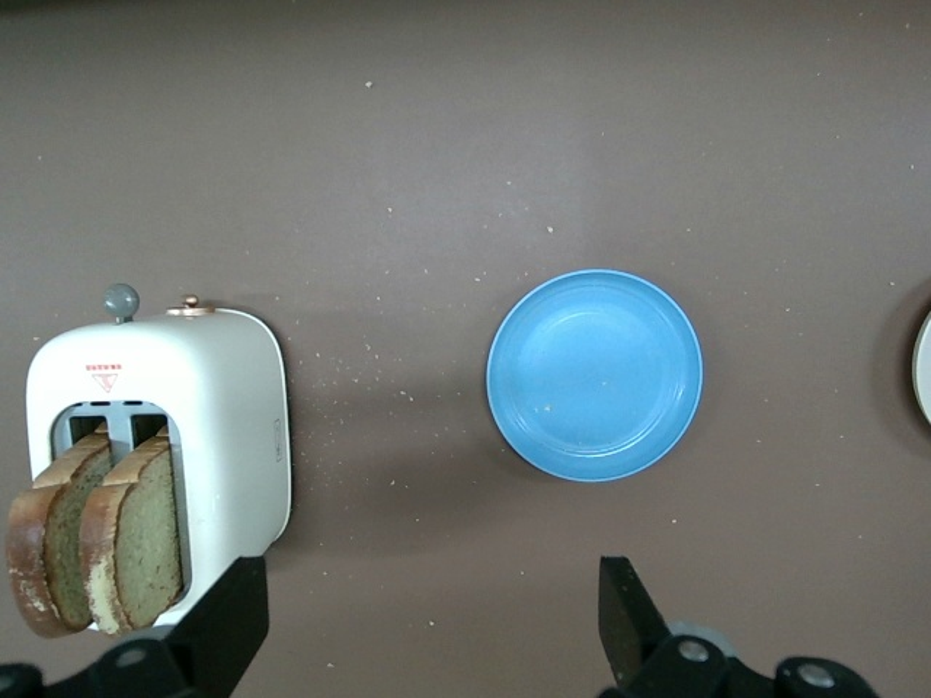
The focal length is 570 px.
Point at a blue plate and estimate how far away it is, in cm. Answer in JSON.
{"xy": [597, 356], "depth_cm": 53.2}
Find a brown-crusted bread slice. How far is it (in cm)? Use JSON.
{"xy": [44, 559], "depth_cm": 31.5}
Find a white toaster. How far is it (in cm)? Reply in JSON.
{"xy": [195, 370], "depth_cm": 38.0}
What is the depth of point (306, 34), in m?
0.50
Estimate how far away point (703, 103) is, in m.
0.51
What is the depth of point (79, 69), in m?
0.50
